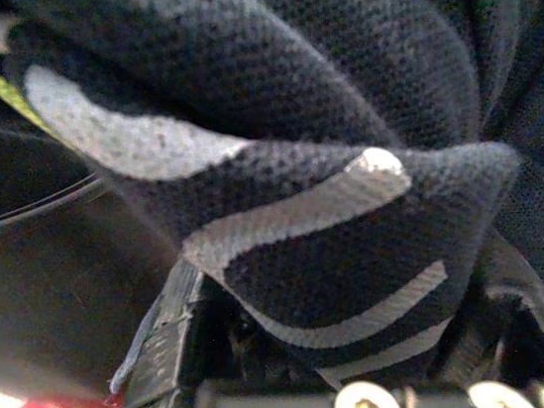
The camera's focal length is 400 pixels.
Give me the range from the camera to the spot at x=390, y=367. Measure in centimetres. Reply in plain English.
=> The spot at x=390, y=367 lies at roughly 6.3 centimetres from the camera.
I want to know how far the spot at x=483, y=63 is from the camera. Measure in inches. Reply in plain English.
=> Relative to the camera, the spot at x=483, y=63 sits at a depth of 2.3 inches.
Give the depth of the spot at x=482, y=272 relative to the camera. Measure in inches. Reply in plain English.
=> In camera coordinates, the spot at x=482, y=272 has a depth of 2.4 inches.
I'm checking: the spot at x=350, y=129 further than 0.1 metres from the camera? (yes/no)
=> No
